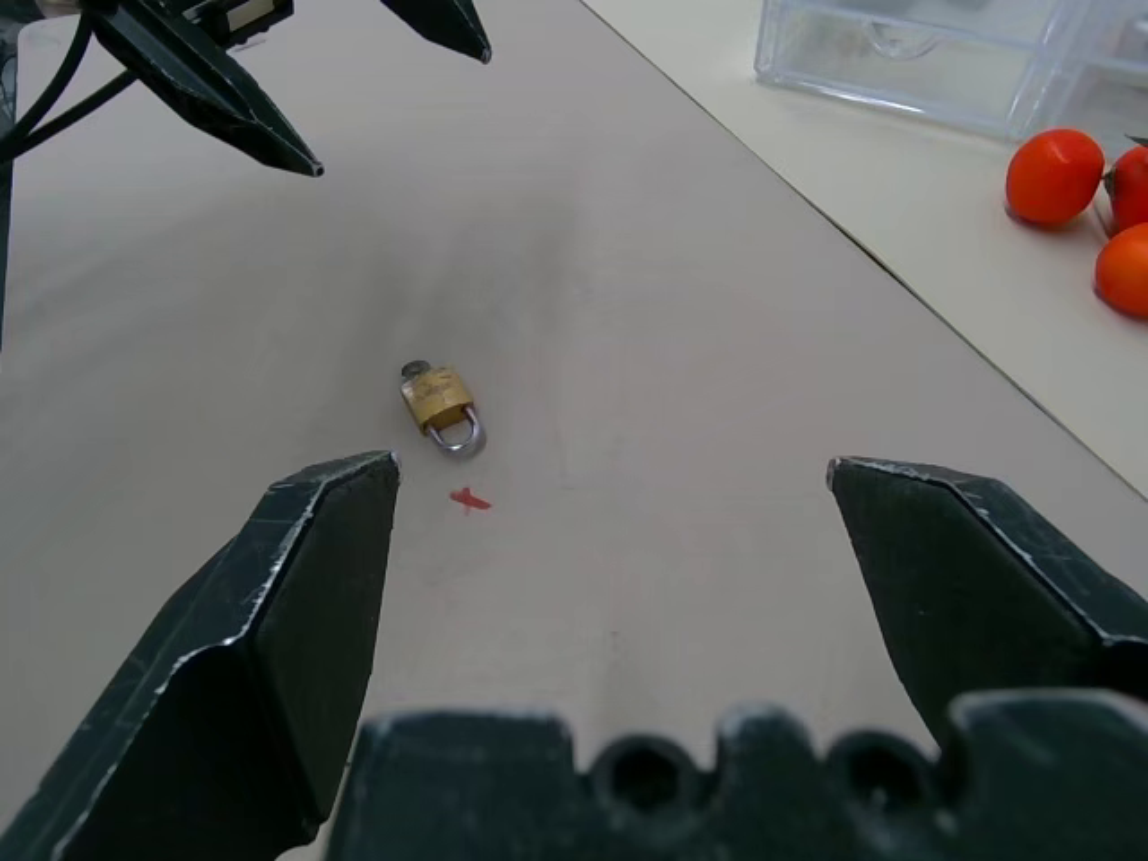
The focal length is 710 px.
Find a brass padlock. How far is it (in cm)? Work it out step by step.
Position in the image: (440, 402)
Endpoints: (416, 420), (469, 394)
Apparent size = sqrt((469 - 416)^2 + (420 - 394)^2) = 59 px
Physical size ≈ 2.2 cm
Depth = focal length * physical size / apparent size = 710 * 2.2 / 59 = 26.5 cm
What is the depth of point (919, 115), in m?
0.39
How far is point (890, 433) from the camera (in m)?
0.26
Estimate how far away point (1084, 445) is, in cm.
25.8
